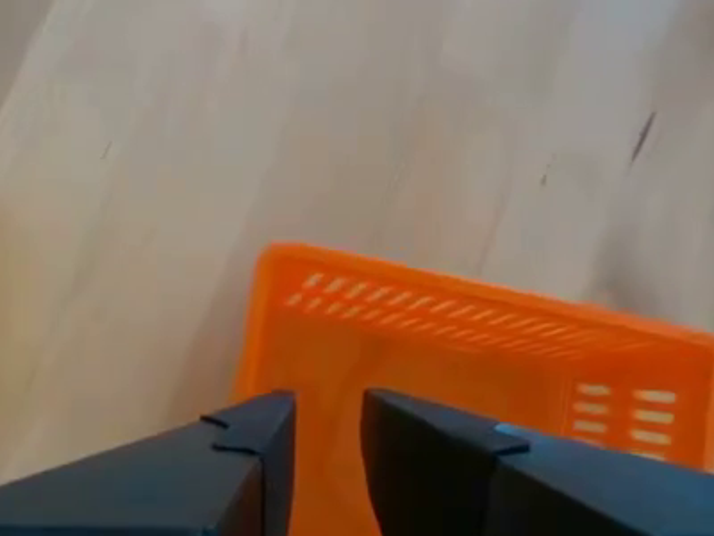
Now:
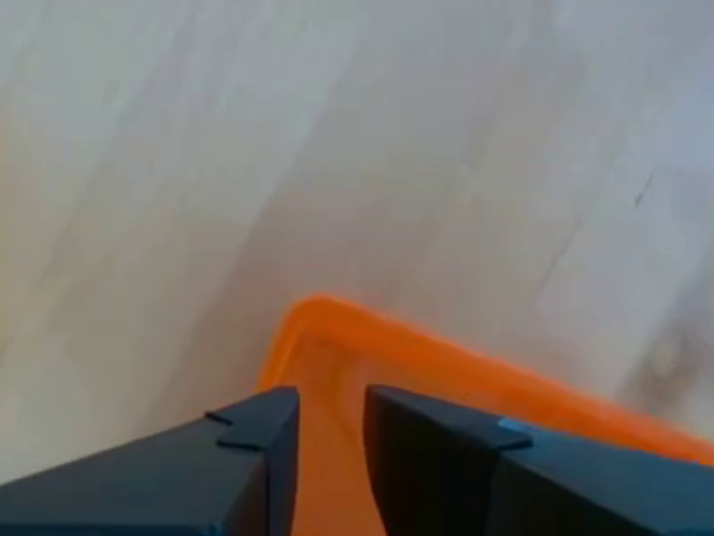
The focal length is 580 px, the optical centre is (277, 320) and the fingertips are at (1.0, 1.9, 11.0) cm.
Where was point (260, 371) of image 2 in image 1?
[242, 347]
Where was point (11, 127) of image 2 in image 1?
[25, 189]
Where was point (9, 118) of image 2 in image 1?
[23, 182]
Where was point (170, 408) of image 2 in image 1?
[172, 419]
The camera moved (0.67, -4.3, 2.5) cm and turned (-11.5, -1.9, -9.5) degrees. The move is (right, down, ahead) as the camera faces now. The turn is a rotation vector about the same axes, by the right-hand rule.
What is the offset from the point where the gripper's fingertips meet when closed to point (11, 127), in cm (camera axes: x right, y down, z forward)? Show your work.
Same point in image 1: (25, 189)
Lens distortion: small
With the camera's turn undone = (25, 189) rotated by (11.5, 1.9, 9.5) degrees = (66, 20)
Parallax in y = 20 - 127 = -107 px
Pixels from centre = 20 - 320 = -300 px
Depth = (focal length * move down - pixels from centre * move ahead) / parallax = (580 * (-4.3) - (-300) * 2.5) / (-107) = (-2494 - (-750)) / (-107) = -1744 / (-107) = 16.3 cm
Right of the camera = (x - centre x) * depth / focal length = (11 - 277) * 16.3 / 580 = -7.5 cm
Down from the camera = (y - centre y) * depth / focal length = (127 - 320) * 16.3 / 580 = -5.4 cm
From the fingertips = (right, down, depth) - fingertips = (-7.5, -5.4, 16.3) - (1.0, 1.9, 11.0) = (-8.5, -7.3, 5.3) cm
Between the fingers? no
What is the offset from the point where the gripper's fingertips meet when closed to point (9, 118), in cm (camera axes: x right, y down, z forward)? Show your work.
Same point in image 1: (23, 182)
Lens distortion: small
With the camera's turn undone = (23, 182) rotated by (11.5, 1.9, 9.5) degrees = (64, 12)
Parallax in y = 12 - 118 = -106 px
Pixels from centre = 12 - 320 = -308 px
Depth = (focal length * move down - pixels from centre * move ahead) / parallax = (580 * (-4.3) - (-308) * 2.5) / (-106) = (-2494 - (-770)) / (-106) = -1724 / (-106) = 16.3 cm
Right of the camera = (x - centre x) * depth / focal length = (9 - 277) * 16.3 / 580 = -7.5 cm
Down from the camera = (y - centre y) * depth / focal length = (118 - 320) * 16.3 / 580 = -5.7 cm
From the fingertips = (right, down, depth) - fingertips = (-7.5, -5.7, 16.3) - (1.0, 1.9, 11.0) = (-8.5, -7.6, 5.3) cm
Between the fingers? no
